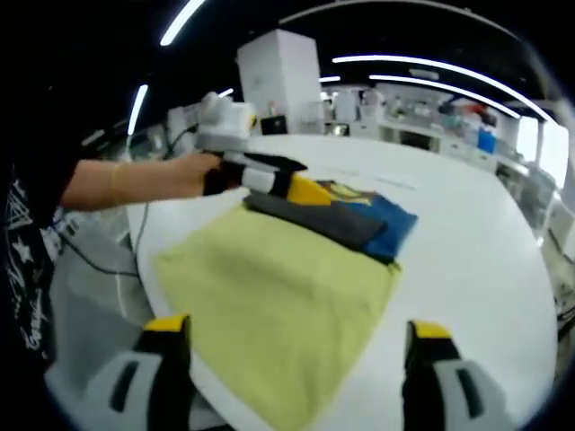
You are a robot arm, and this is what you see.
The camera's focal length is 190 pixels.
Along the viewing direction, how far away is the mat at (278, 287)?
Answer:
23.3cm
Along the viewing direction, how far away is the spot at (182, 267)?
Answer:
28.0cm
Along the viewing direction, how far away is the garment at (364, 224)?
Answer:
30.8cm
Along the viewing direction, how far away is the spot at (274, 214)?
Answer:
36.7cm
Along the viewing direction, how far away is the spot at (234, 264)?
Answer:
27.5cm
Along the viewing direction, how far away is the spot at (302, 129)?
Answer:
271.0cm
